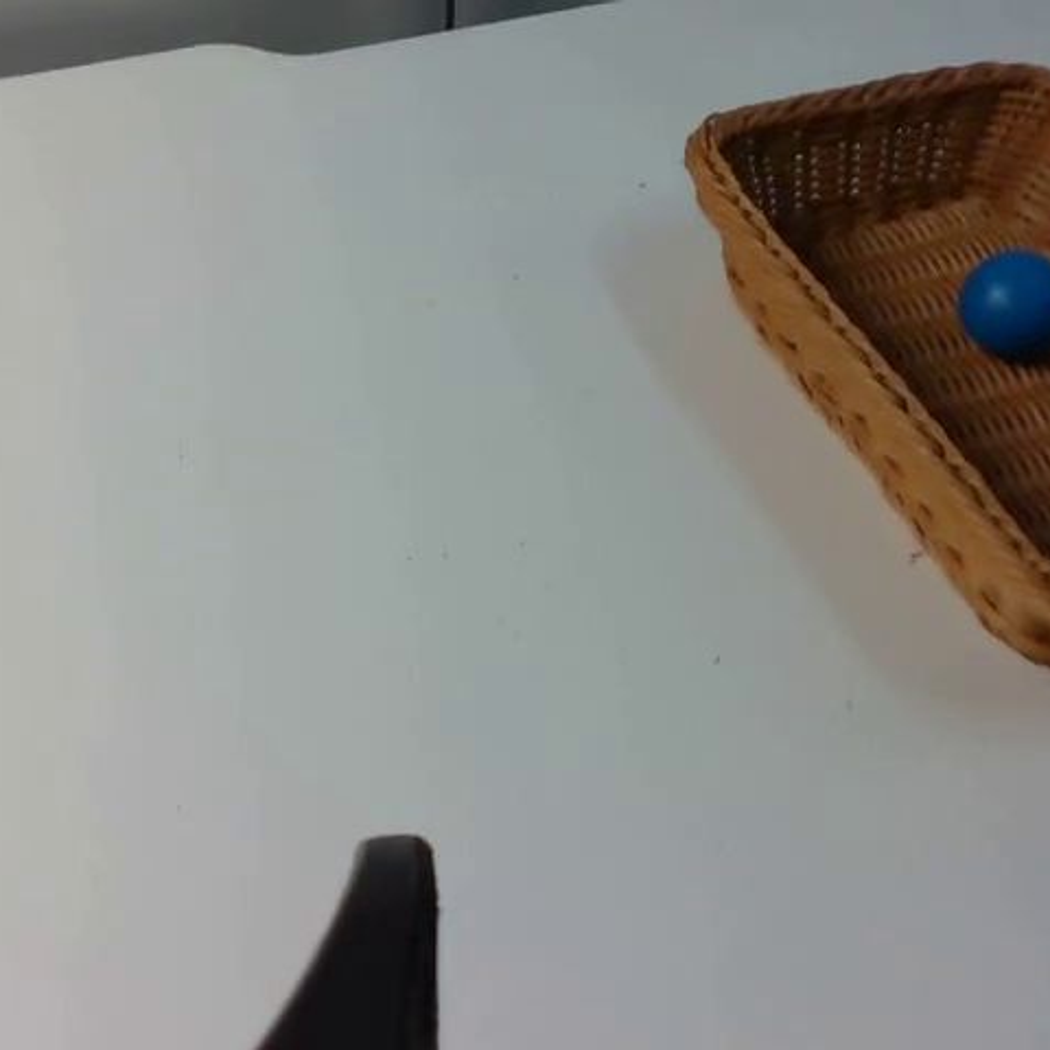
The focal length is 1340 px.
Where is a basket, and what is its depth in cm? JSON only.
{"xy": [854, 202], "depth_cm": 64.1}
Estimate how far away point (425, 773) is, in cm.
46.4
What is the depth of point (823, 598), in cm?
51.2
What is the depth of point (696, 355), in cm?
60.2
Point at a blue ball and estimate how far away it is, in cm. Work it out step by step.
Pixel: (1013, 305)
Edges: (1013, 250), (1013, 362)
Size in the image = 362 − 250 = 112 px
Actual size ≈ 4.7 cm
Depth = focal length × actual size / size in the image = 1340 × 4.7 / 112 = 56.2 cm
